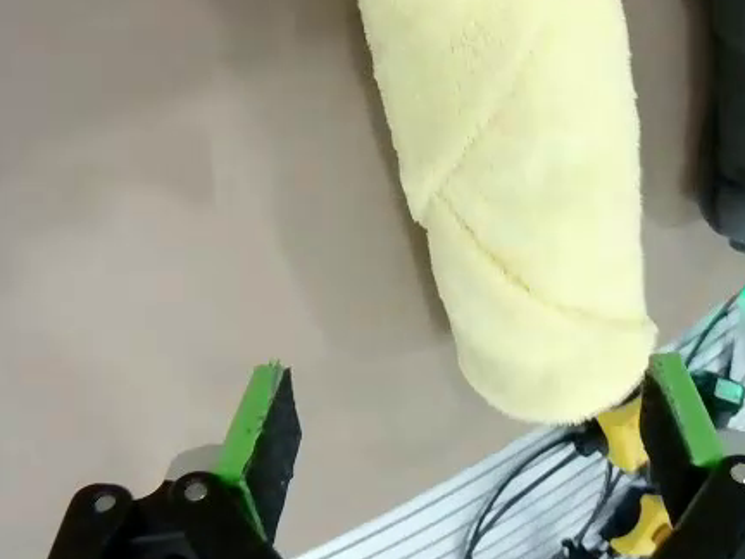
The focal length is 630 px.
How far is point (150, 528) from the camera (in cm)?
8.5
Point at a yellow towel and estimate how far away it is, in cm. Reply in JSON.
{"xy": [495, 107], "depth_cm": 17.4}
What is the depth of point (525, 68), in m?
0.170
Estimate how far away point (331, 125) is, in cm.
21.5
